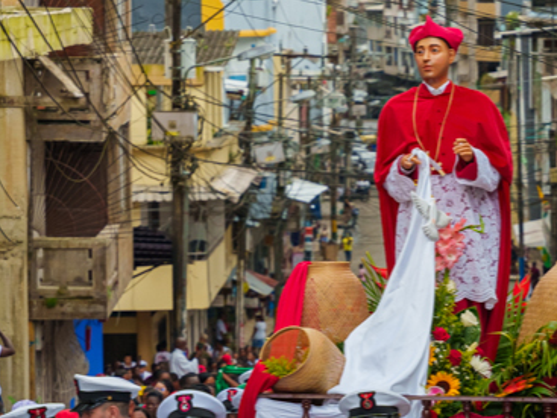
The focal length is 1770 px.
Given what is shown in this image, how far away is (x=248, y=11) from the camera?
209 feet

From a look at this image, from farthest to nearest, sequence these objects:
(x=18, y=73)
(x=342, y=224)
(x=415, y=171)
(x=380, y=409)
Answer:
(x=342, y=224), (x=18, y=73), (x=415, y=171), (x=380, y=409)

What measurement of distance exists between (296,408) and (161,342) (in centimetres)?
2881

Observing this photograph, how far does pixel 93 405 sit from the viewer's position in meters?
8.83

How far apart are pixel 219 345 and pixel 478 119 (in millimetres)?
27945

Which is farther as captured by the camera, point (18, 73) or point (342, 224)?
point (342, 224)

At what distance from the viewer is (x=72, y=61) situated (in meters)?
28.0

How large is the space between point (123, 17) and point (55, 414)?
23331mm

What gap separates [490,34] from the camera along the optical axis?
63785mm

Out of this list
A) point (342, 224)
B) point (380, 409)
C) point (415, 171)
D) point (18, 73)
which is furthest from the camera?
point (342, 224)

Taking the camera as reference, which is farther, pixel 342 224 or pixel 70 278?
pixel 342 224

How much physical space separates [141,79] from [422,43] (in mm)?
24656

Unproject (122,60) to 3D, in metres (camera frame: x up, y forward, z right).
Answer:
(2.62, 31.60, -2.76)

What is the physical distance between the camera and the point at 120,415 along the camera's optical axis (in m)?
8.86

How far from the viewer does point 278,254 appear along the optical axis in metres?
58.0

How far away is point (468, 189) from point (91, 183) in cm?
1932

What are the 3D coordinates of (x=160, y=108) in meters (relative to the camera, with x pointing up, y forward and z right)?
(2.05, 36.67, -2.43)

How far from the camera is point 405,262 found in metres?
10.2

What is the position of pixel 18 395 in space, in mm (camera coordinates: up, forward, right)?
(-2769, 26233, -3850)

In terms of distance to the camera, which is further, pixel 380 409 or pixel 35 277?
pixel 35 277

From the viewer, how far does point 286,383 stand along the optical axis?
9.45m

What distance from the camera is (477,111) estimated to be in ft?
34.5

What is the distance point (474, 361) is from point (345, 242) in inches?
2072
